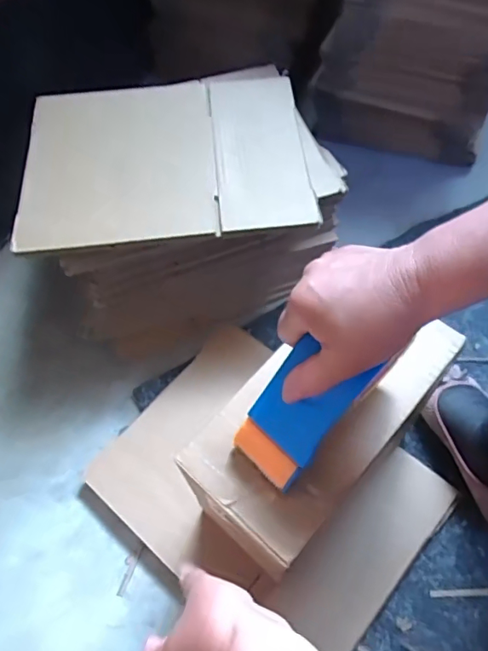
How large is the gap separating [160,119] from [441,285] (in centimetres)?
57.4

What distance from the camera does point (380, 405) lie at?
439 mm

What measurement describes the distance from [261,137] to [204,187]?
0.390 ft

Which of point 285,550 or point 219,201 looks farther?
point 219,201

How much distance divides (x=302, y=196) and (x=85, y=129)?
32.9 centimetres

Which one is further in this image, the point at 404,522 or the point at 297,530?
the point at 404,522

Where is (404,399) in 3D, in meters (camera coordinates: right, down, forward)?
(0.141, 0.064, 0.445)

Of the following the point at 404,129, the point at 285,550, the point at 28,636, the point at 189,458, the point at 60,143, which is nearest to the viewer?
the point at 285,550

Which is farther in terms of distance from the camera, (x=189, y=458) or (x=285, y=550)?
(x=189, y=458)

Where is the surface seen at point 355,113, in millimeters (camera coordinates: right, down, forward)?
(206, -390, 941)

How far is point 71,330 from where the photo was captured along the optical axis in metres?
0.788

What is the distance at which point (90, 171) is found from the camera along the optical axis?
69.2 centimetres

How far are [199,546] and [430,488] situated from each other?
28.9 cm

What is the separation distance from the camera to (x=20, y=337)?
796mm

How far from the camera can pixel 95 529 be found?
645mm

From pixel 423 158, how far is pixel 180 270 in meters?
0.549

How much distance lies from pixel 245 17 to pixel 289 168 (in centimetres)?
46.5

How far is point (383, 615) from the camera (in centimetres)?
57.3

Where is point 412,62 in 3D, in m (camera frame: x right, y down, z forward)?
(0.273, -0.425, 0.826)

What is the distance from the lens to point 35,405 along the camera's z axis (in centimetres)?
74.3

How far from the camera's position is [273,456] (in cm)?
39.6

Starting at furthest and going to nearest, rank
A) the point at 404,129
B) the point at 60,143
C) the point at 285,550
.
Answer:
the point at 404,129
the point at 60,143
the point at 285,550

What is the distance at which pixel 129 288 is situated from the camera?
729mm
